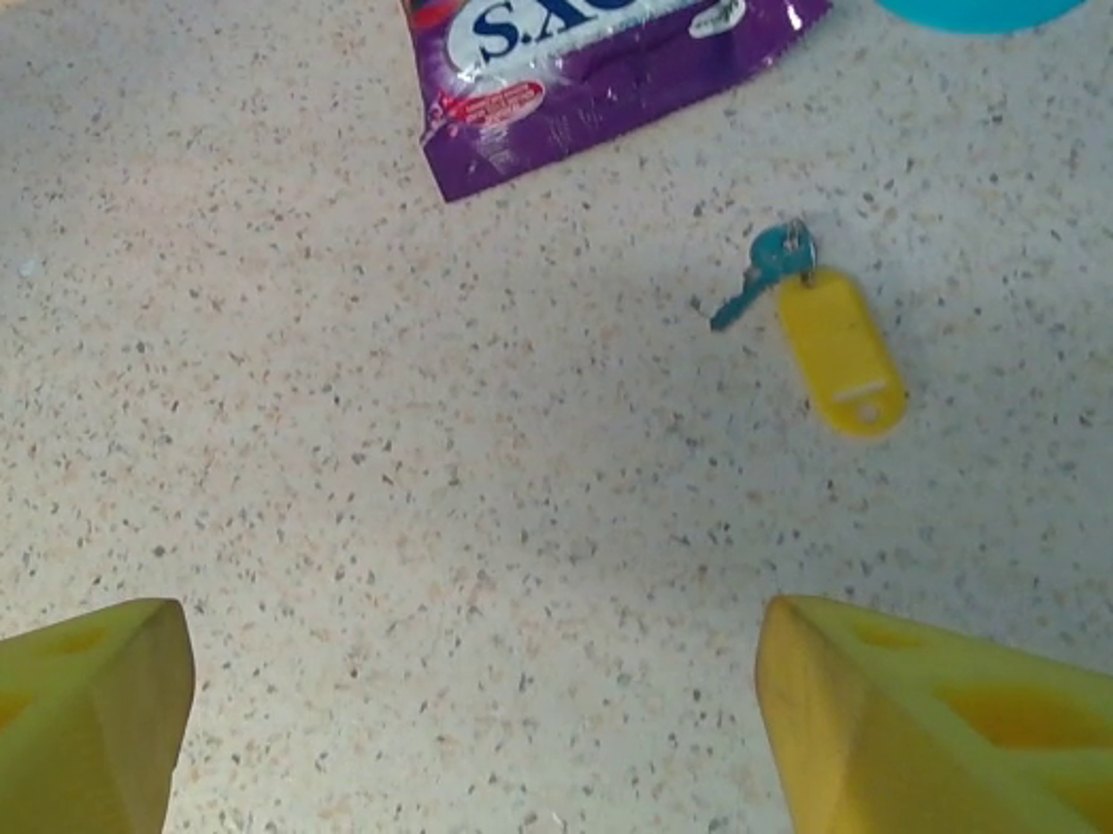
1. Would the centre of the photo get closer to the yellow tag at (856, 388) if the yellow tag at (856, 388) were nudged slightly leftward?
yes
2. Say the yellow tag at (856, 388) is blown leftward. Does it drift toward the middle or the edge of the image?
the middle
